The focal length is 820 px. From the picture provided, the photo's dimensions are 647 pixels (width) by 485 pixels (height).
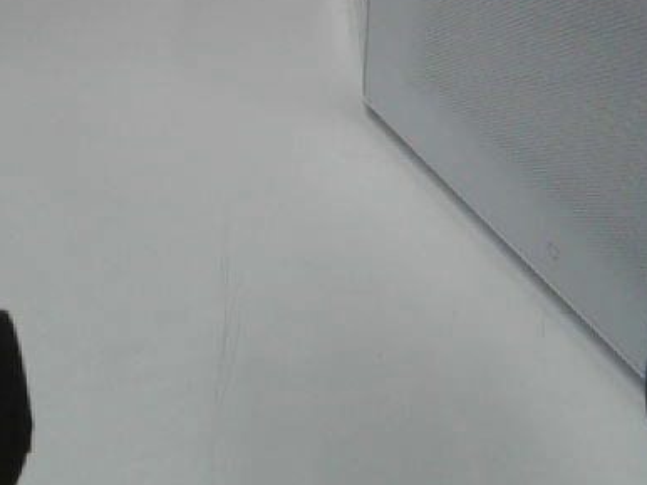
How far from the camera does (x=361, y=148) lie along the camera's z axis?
0.528 metres

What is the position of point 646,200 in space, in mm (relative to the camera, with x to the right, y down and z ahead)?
(139, -18, 355)

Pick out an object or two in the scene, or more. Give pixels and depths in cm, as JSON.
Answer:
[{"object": "door", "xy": [615, 108], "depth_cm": 34.4}, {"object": "worktop", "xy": [143, 155], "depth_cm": 52.9}]

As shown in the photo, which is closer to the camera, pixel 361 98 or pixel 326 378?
pixel 326 378

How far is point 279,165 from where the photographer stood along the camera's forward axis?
521 millimetres

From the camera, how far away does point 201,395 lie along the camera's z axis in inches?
16.70

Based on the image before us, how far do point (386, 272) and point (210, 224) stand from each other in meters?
0.109

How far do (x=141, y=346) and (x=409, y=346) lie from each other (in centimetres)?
13.9

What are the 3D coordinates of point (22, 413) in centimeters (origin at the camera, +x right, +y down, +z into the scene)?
(-4.3, 2.4, 12.5)

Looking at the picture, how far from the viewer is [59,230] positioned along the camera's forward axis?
19.40 inches

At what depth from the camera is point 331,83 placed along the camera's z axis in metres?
0.569

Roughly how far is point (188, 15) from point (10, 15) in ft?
0.445

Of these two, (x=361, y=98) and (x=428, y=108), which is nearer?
(x=428, y=108)

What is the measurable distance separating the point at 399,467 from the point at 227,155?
227 mm

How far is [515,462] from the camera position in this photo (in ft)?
1.306

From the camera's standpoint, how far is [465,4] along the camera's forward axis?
1.309 feet

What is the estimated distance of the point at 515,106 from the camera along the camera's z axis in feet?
1.323

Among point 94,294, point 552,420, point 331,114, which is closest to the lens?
point 552,420
